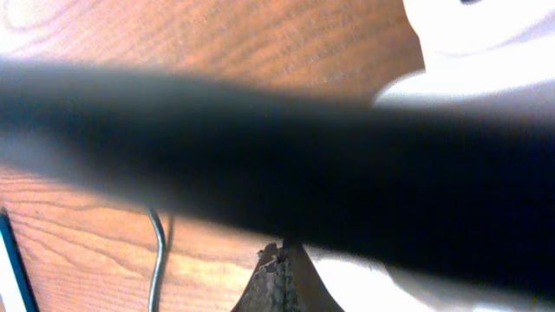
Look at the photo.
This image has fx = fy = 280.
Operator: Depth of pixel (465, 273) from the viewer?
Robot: Approx. 0.098 m.
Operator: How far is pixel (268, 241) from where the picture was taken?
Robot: Approx. 0.140 m.
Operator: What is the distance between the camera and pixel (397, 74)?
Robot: Approx. 0.102 m.
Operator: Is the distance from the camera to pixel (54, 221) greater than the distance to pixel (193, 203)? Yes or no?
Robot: Yes.
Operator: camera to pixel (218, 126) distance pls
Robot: Approx. 0.147 m.
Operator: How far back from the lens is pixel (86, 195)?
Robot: Approx. 0.226 m.
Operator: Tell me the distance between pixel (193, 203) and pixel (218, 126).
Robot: Approx. 0.049 m.
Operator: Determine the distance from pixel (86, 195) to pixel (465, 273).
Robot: Approx. 0.254 m.
